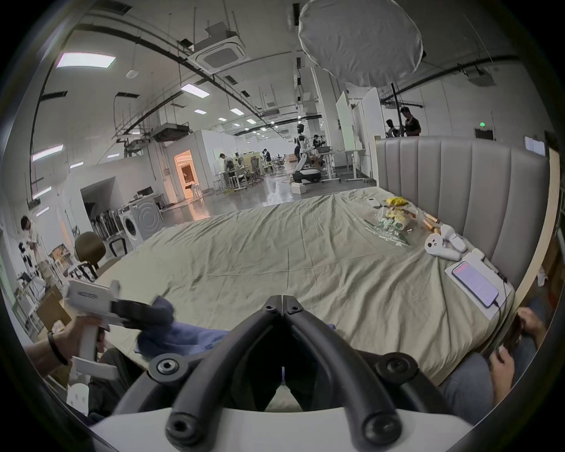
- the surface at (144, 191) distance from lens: 5.60 m
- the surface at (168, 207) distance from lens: 6.31 m
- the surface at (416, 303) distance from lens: 0.27 m
